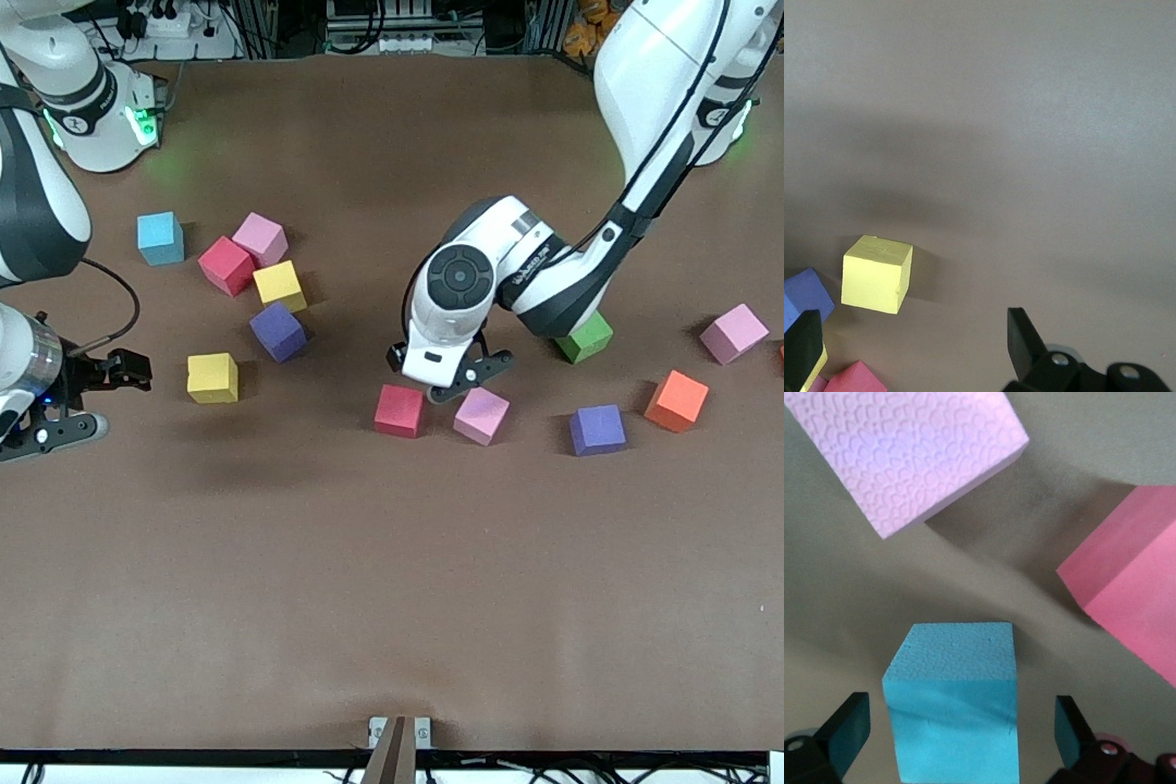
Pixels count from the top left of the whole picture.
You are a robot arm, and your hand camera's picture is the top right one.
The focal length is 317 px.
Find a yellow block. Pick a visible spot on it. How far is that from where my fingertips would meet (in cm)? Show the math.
Where the fingertips would meet: at (915, 312), depth ≈ 16.4 cm
Yellow block: at (878, 273), depth ≈ 32.7 cm
Ahead = object depth - fingertip depth = 32.7 - 16.4 = 16.3 cm
Right of the fingertips ≈ -4.9 cm
Down from the fingertips ≈ 1.9 cm
Distance = sqrt(ahead^2 + right^2 + down^2) = sqrt(16.3^2 + (-4.9)^2 + 1.9^2) = 17.1 cm
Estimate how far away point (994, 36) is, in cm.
31.2
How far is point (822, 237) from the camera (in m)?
0.39
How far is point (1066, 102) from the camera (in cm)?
31.7
